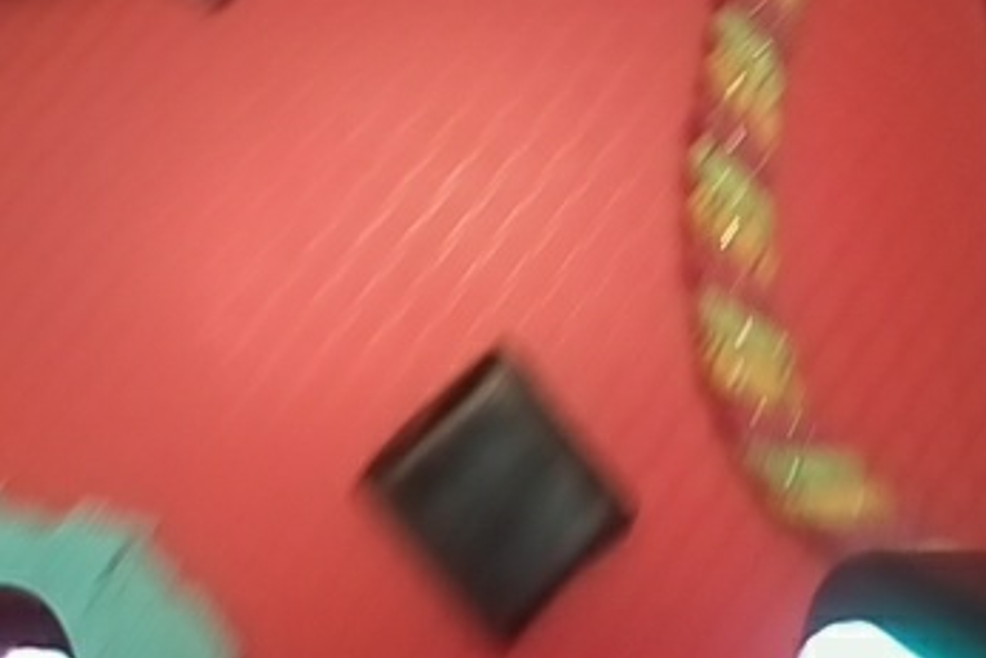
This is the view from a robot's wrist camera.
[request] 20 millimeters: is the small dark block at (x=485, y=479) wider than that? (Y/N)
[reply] Y
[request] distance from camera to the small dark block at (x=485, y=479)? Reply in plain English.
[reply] The z-distance from the camera to the small dark block at (x=485, y=479) is 193 millimeters.
